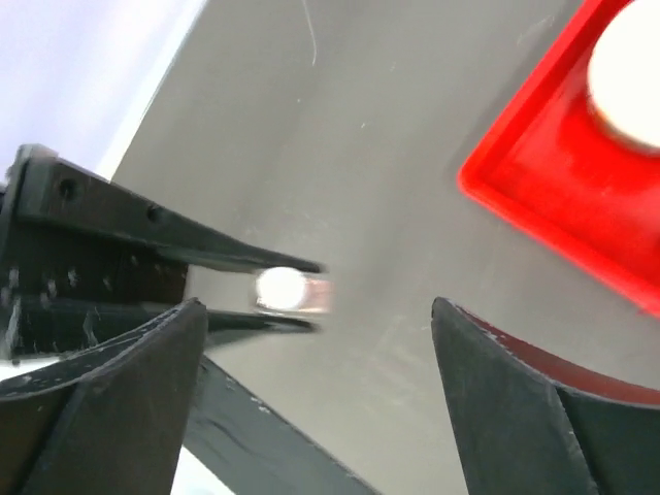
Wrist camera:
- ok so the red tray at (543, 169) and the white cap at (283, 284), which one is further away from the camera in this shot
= red tray
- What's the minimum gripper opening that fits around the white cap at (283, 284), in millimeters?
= 23
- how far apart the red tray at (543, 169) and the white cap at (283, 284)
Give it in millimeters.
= 396
